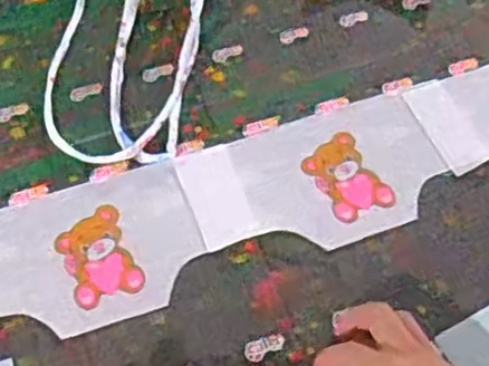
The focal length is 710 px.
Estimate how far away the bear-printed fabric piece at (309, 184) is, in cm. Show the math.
Edges: (196, 222), (434, 146)
Real size ≈ 23.5 cm
Size in the image = √((434 - 196)² + (222 - 146)²) = 250 px
Depth = focal length · real size / size in the image = 710 · 23.5 / 250 = 66.7 cm
